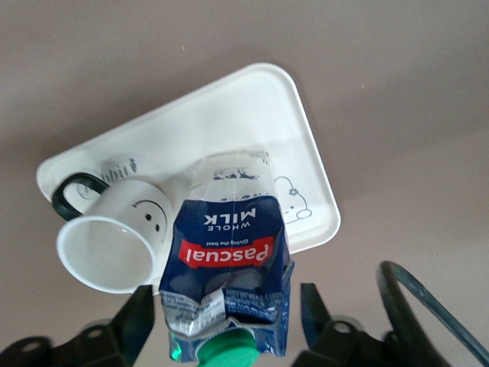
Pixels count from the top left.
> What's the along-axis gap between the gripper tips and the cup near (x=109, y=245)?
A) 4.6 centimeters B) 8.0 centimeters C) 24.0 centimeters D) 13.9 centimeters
D) 13.9 centimeters
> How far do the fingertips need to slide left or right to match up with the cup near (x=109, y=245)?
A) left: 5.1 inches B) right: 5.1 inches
A) left: 5.1 inches
